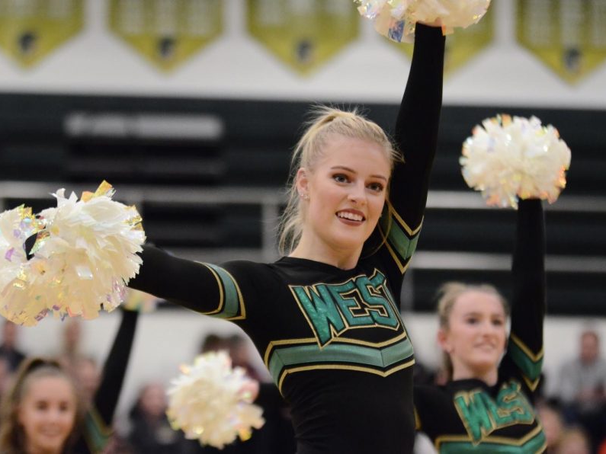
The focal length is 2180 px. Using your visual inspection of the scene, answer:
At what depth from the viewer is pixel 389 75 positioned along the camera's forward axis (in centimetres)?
1699

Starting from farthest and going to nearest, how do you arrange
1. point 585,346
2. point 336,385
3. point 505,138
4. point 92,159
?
point 92,159, point 585,346, point 505,138, point 336,385

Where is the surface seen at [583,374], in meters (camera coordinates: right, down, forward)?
(1.69, 0.89, 13.17)

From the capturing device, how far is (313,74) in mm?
16954

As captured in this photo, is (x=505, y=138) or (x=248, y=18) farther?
(x=248, y=18)

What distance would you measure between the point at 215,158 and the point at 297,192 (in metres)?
12.2

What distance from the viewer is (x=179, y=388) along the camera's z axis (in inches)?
256

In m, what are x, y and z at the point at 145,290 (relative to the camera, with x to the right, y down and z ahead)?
(-0.29, 0.12, 4.05)

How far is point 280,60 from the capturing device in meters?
17.0

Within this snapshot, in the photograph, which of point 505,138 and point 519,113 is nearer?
point 505,138

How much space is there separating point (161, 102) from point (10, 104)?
45.8 inches

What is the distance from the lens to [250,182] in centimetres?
1712

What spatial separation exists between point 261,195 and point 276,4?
2848 millimetres

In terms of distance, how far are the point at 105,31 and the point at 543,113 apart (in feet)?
11.5

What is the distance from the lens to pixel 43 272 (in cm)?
379

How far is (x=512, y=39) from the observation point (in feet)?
57.9

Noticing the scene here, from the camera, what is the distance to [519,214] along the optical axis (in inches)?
243

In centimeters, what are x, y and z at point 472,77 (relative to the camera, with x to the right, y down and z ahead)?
(135, -119, 1730)

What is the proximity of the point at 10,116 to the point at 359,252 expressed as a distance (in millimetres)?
12225

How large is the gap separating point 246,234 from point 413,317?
2954 mm

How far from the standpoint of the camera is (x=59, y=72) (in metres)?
16.6

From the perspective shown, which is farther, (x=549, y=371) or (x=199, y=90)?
(x=199, y=90)

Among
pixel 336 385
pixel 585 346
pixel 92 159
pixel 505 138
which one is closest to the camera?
pixel 336 385
